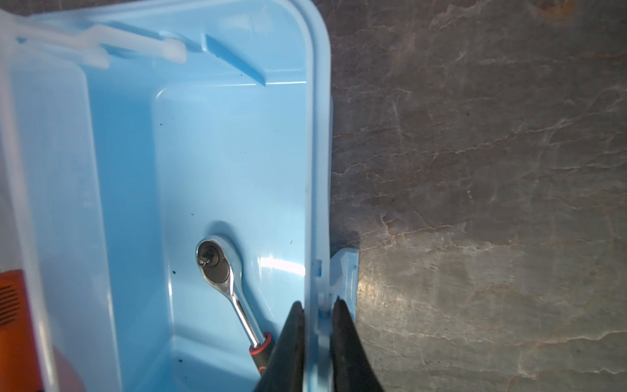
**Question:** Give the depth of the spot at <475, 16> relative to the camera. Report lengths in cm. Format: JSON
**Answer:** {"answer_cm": 12.2}

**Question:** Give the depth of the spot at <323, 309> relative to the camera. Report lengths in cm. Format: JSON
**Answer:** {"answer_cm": 8.0}

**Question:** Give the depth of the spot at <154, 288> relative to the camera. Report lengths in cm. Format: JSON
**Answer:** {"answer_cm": 17.6}

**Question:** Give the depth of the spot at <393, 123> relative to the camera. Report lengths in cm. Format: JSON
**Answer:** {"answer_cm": 13.8}

